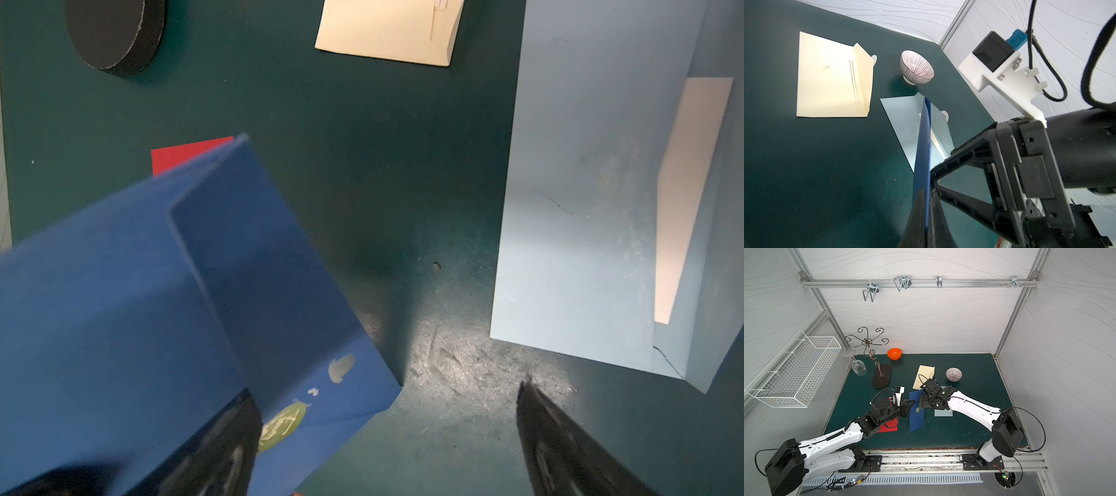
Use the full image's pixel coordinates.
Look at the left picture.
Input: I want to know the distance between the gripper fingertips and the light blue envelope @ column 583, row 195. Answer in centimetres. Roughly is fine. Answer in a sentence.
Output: The straight-line distance between the gripper tips and the light blue envelope @ column 583, row 195 is 17 centimetres.
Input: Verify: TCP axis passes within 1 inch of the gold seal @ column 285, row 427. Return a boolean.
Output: False
